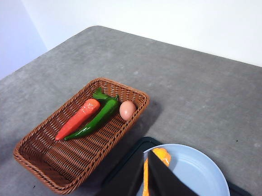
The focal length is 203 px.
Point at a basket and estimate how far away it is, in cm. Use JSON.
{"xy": [51, 167], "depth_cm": 46.0}
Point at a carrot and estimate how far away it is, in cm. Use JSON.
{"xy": [78, 119], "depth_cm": 51.7}
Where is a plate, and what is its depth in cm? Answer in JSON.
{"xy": [195, 176], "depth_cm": 40.9}
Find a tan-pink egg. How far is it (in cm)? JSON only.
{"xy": [128, 109], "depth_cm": 50.4}
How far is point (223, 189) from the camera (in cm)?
37.1
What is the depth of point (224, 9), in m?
0.586
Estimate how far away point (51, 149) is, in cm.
50.1
